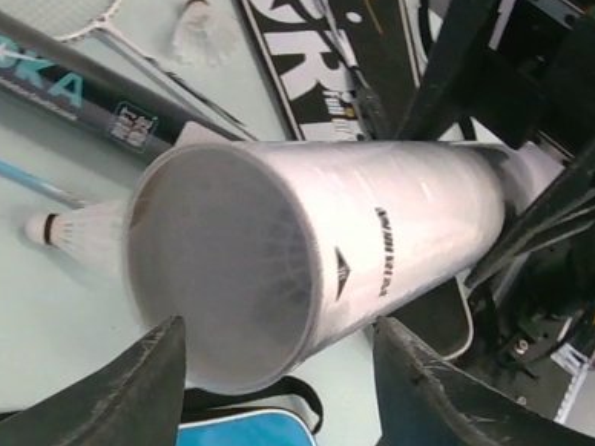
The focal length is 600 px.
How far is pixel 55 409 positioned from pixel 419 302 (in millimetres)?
519

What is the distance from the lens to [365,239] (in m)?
0.158

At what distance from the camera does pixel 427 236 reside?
19.4cm

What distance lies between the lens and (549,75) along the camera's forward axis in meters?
0.279

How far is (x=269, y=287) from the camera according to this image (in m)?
0.181

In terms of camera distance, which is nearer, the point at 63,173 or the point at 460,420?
the point at 460,420

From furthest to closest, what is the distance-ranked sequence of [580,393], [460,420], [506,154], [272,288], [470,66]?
[580,393] → [506,154] → [470,66] → [272,288] → [460,420]

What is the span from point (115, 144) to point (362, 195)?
38.4 centimetres

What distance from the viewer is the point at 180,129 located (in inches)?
19.89

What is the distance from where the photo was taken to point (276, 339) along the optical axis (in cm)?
17.0

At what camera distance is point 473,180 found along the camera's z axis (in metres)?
0.251

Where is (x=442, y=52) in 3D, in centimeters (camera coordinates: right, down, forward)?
(6.8, -7.9, 28.6)

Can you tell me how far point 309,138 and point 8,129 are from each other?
28.3cm

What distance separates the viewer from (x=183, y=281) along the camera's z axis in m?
0.179

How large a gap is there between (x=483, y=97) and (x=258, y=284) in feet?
0.646

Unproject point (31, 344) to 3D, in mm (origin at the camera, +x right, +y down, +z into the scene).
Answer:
(-205, 93, 451)

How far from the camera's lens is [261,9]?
0.676 m

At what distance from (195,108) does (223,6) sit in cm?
14.8

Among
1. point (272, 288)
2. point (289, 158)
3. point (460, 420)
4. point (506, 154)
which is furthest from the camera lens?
point (506, 154)

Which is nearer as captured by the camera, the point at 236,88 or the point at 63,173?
the point at 63,173

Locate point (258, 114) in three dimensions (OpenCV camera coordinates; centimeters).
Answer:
(-4.1, -11.2, 62.5)

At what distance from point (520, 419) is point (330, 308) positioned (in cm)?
6.6

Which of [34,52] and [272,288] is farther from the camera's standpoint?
[34,52]
